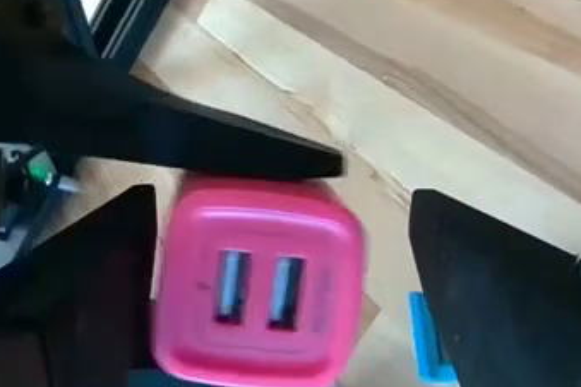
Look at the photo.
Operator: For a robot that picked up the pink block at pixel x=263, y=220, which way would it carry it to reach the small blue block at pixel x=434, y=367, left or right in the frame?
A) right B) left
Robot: A
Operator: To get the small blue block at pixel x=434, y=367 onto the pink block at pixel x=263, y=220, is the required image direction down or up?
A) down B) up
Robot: B
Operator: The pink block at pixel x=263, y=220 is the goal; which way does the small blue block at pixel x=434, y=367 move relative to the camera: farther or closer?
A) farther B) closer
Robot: B
